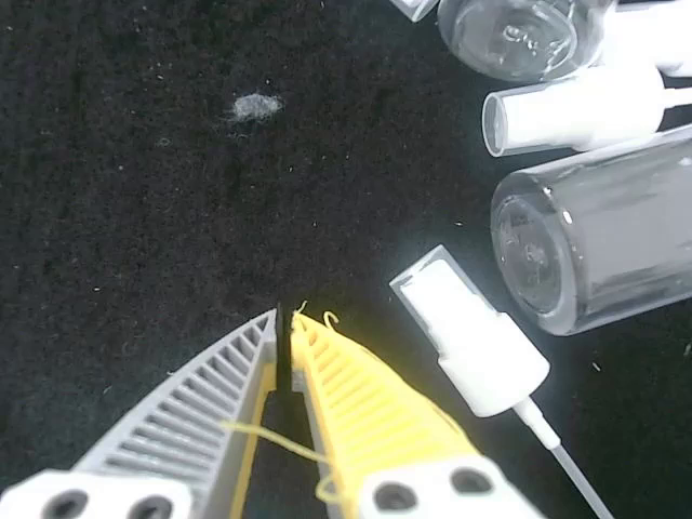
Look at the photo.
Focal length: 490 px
Operator: What depth would a depth sensor at the camera report for the spot at (530, 118)? Report lengths in centimetres. Tell me briefly.
Robot: About 13.4 centimetres from the camera.
Operator: Which is farther away in this picture, the spot at (41, 97) or the spot at (654, 167)? Tell me briefly.
Robot: Farther: the spot at (41, 97)
Operator: How far away from the viewer does the spot at (521, 404) sit? Report lengths in centimetres. Tell me briefly.
Robot: Looks like 12.6 centimetres.
Operator: Work out whether the spot at (433, 469) or the spot at (642, 382) is the more distant one. Tell me briefly.
Robot: Looks like the spot at (642, 382).
Operator: Less than 10 centimetres between the lens and the spot at (501, 464)? (Y/N)
Robot: N
Operator: Straight-line distance, the spot at (501, 464) to the spot at (433, 469)? Report lengths in centimetres. Tell me briefly.
Robot: I get 7.3 centimetres.
